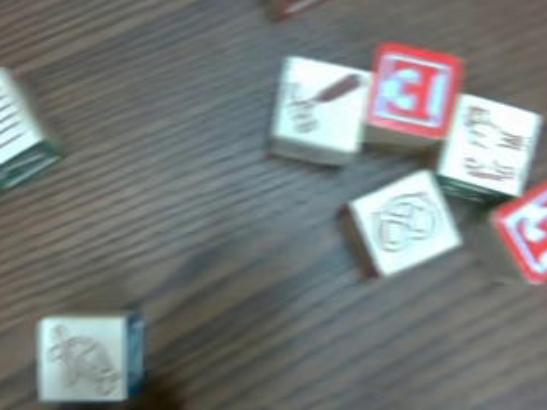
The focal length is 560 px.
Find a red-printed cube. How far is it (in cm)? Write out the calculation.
Position in the image: (419, 74)
Edges: (406, 146), (421, 50)
Size in pixels = sqrt((421 - 406)^2 + (146 - 50)^2) = 97 px
True size ≈ 3.3 cm
Distance = focal length * true size / size in pixels = 560 * 3.3 / 97 = 19.1 cm
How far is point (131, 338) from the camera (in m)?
0.202
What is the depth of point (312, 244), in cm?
22.4
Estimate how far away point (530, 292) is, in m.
0.225
